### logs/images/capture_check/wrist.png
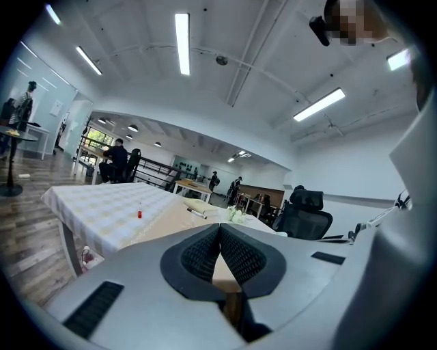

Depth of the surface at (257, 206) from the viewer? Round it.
4.6 meters

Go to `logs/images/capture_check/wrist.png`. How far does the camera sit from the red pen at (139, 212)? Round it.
0.4 meters

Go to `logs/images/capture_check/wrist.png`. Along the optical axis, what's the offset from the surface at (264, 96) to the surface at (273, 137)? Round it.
0.9 meters

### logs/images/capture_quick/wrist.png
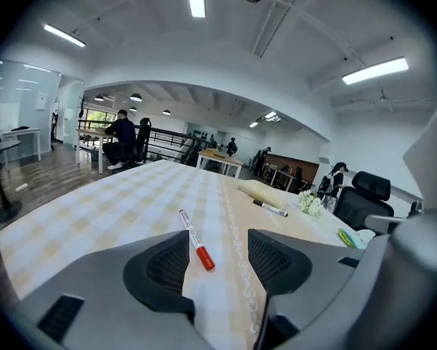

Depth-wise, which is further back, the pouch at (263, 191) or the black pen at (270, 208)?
the pouch

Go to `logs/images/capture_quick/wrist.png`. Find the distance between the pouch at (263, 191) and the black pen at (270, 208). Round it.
0.1 meters

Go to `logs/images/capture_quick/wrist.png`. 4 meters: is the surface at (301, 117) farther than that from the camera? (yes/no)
no

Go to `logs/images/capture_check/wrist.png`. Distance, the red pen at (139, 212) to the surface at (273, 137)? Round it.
4.1 meters

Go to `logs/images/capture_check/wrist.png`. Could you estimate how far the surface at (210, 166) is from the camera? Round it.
5.4 meters

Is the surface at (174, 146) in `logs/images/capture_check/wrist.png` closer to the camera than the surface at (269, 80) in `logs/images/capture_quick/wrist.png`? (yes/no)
no

